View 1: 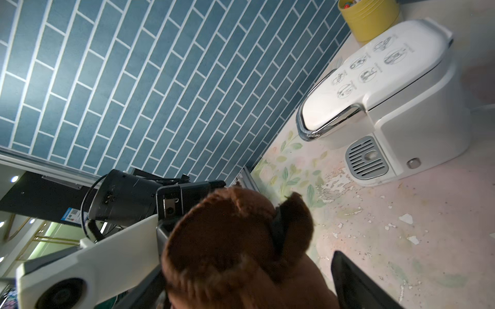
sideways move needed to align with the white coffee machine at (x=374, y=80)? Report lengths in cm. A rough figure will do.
16 to the right
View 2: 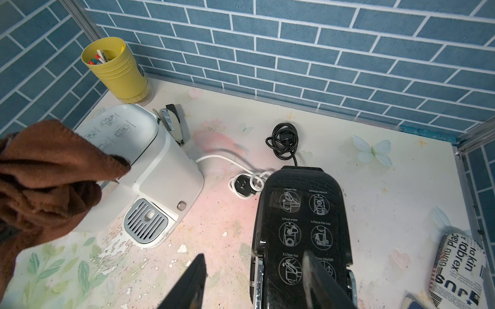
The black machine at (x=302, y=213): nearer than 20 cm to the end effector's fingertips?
Yes.
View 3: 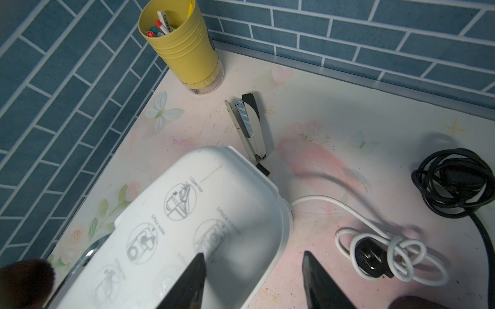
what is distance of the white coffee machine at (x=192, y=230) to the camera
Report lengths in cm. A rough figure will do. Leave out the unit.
11
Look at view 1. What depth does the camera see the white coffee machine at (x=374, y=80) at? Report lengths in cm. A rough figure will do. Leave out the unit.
23
